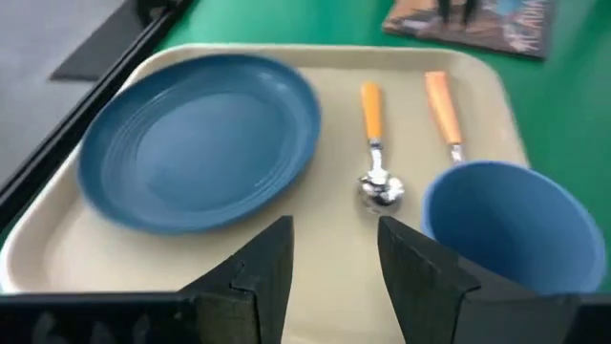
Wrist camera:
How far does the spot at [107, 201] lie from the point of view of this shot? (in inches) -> 11 inches.
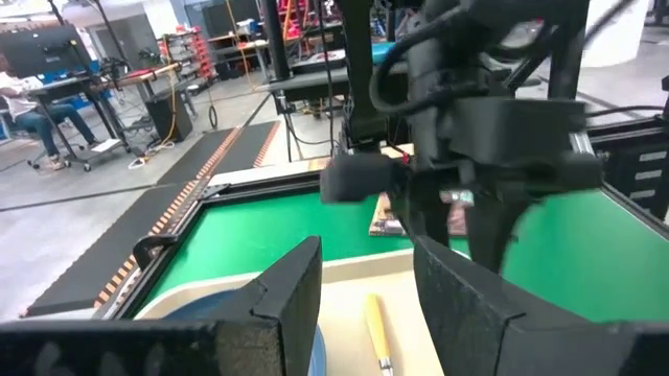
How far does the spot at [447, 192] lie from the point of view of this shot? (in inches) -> 9 inches.
